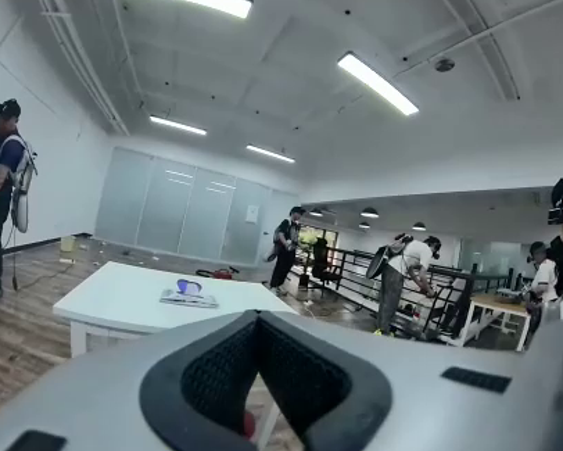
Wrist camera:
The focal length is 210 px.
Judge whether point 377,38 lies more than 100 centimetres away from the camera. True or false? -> true
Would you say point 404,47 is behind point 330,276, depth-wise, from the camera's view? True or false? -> false
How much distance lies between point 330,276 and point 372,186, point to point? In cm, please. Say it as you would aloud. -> one hundred ninety-one centimetres
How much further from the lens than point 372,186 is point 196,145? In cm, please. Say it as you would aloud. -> ninety-three centimetres
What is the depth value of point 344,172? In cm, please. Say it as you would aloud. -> four hundred sixty-nine centimetres
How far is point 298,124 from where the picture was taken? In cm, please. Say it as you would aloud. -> four hundred fifty-eight centimetres
